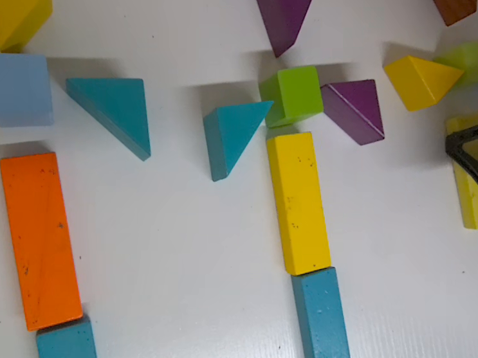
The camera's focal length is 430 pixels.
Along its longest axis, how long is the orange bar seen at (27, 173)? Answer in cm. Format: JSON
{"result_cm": 8.8}
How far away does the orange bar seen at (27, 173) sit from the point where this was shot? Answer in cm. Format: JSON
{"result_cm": 23.5}
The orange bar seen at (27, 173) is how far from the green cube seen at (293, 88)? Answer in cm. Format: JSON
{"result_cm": 16.6}
